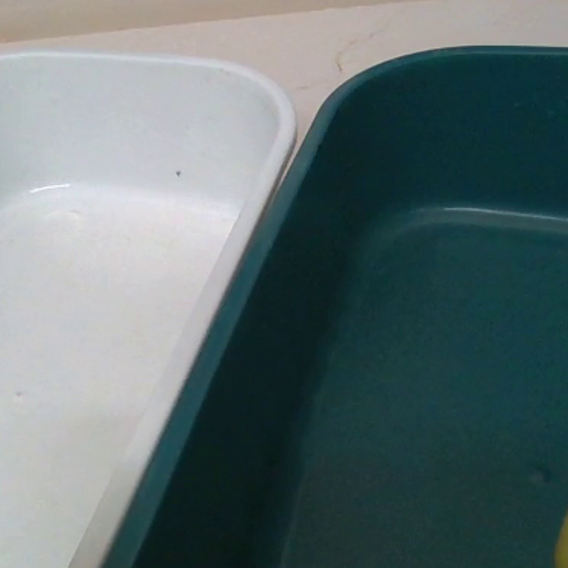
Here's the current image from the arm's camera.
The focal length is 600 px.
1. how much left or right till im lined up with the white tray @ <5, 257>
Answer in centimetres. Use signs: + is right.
-10.9
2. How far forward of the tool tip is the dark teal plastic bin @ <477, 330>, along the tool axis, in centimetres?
11.0
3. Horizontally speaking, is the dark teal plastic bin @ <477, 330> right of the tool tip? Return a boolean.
True
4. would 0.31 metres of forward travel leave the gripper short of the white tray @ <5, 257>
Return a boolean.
False
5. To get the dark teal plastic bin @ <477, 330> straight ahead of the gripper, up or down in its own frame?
down
